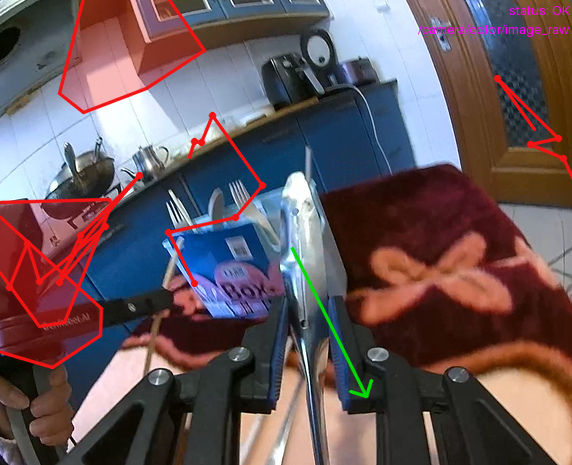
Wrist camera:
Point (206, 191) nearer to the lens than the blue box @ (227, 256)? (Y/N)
N
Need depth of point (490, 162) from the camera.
~105.6 centimetres
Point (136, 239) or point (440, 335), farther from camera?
point (136, 239)
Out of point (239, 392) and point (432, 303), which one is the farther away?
point (432, 303)
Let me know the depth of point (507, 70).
~72.9 centimetres
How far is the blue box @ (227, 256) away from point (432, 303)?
~19.8 centimetres
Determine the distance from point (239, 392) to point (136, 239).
~70.8 centimetres
